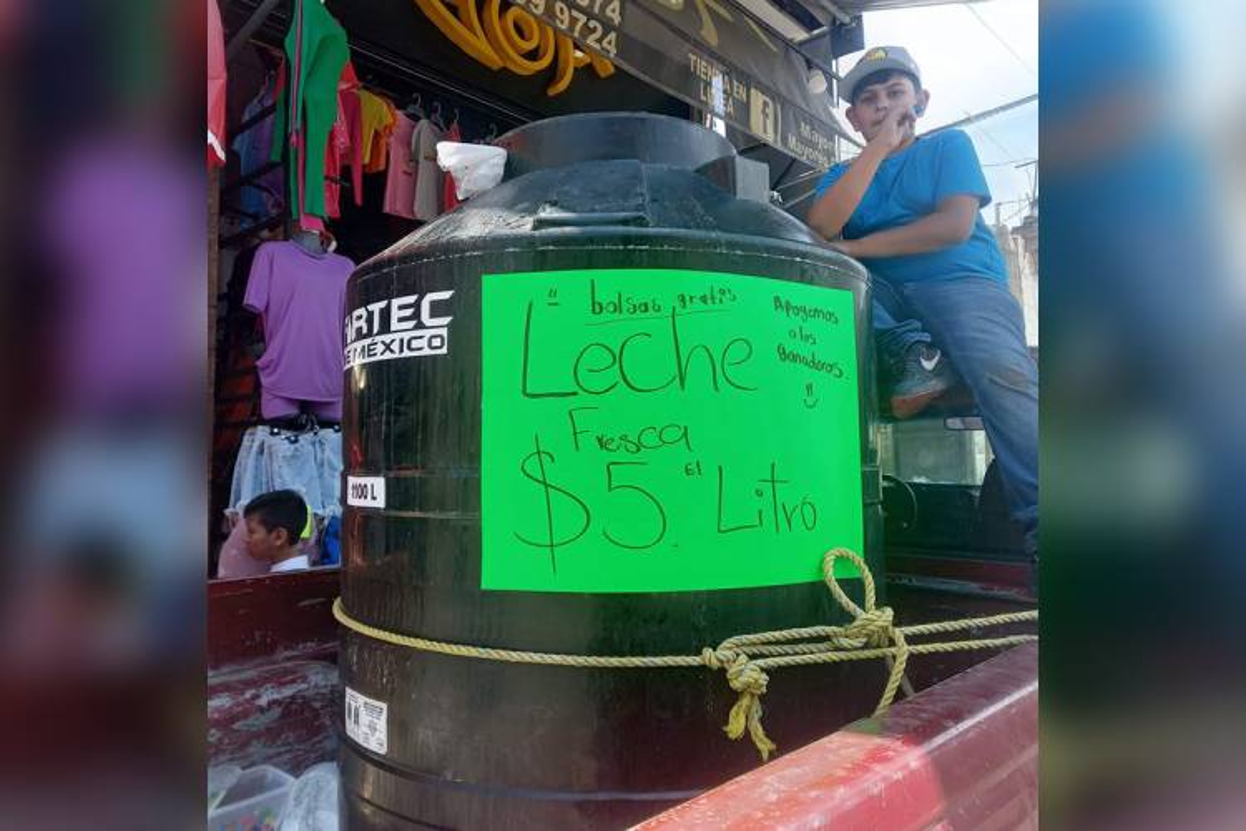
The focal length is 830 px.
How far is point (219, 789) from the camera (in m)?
2.144
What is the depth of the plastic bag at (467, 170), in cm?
194.4
